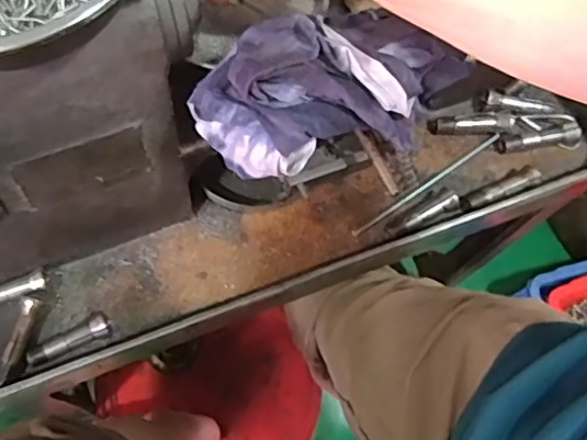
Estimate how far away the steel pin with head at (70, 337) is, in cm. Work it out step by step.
Opposite edges: (26, 357), (110, 322)
Real size parallel to the image plane ≈ 8.2 cm
Size in pixels = √((110 - 26)² + (357 - 322)²) = 91 px
Focal length ≈ 610 px
Depth = focal length × real size / size in pixels = 610 × 8.2 / 91 = 55.0 cm
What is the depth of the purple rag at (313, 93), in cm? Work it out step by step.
Opposite edges: (192, 115), (466, 59)
Real size parallel to the image plane ≈ 18.9 cm
Size in pixels = √((466 - 192)² + (115 - 59)²) = 280 px
Depth = focal length × real size / size in pixels = 610 × 18.9 / 280 = 41.2 cm
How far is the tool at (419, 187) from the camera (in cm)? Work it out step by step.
Opposite edges: (355, 236), (498, 133)
Real size parallel to the image plane ≈ 17.7 cm
Size in pixels = √((498 - 355)² + (236 - 133)²) = 176 px
Depth = focal length × real size / size in pixels = 610 × 17.7 / 176 = 61.3 cm
